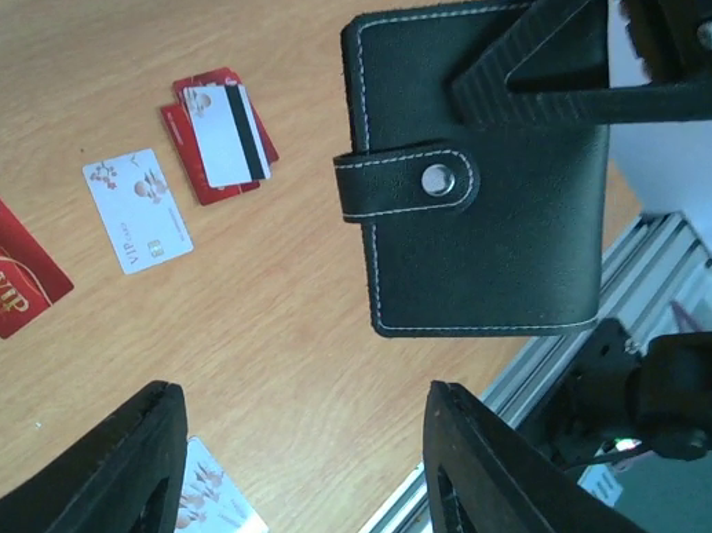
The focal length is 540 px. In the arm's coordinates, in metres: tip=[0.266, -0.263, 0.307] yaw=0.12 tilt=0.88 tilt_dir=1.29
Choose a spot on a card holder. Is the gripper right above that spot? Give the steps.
Card holder: pixel (471, 252)
Going straight down, the gripper lands at: (111, 406)
Offset right in the picture ≈ 0.072 m
Offset up in the picture ≈ 0.047 m
Picture right, in the arm's axes = (cos(yaw), sin(yaw)) = (cos(0.12), sin(0.12)) = (0.993, 0.120)
Picture up, in the arm's axes = (-sin(yaw), cos(yaw)) = (-0.120, 0.993)
Move = offset right × picture right + offset up × picture up = 0.072 × (0.993, 0.120) + 0.047 × (-0.120, 0.993) = (0.066, 0.055) m
New position = tip + move = (0.266, -0.263) + (0.066, 0.055) = (0.332, -0.208) m
Distance to move = √(0.066² + 0.055²) = 0.086 m
Lined up (within 0.02 m)? 0.086 ≥ 0.02, so no
